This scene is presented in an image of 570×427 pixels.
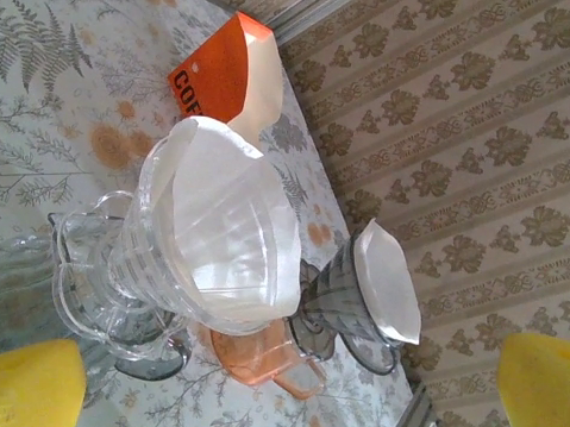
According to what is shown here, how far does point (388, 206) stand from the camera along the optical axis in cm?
85.6

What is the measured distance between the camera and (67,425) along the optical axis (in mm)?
90

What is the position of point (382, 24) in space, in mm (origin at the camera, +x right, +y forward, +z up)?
(180, 835, 349)

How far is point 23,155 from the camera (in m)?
0.348

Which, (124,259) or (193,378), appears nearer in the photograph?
(124,259)

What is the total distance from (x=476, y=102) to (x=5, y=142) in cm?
69.3

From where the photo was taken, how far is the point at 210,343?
444mm

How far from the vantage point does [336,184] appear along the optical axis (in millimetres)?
905

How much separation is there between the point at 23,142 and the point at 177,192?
0.185m

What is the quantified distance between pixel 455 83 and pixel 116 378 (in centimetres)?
69.3

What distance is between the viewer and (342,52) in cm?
88.0

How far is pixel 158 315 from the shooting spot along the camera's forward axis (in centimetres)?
27.2

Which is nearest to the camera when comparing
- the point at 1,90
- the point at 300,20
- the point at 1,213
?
the point at 1,213

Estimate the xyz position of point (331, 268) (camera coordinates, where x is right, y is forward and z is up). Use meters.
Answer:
(0.039, 0.396, -0.046)

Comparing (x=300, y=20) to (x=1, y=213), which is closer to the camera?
(x=1, y=213)

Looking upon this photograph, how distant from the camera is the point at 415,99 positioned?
81.6cm

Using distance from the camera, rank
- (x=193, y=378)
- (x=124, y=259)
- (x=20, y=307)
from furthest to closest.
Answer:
(x=193, y=378), (x=20, y=307), (x=124, y=259)

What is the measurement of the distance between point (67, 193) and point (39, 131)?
0.180 ft

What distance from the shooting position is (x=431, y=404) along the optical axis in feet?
2.757

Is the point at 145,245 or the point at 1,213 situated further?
the point at 1,213

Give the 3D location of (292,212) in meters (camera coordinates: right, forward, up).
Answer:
(0.004, 0.271, 0.001)

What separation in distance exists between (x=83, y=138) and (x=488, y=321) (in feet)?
2.265

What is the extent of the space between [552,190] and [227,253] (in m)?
0.642
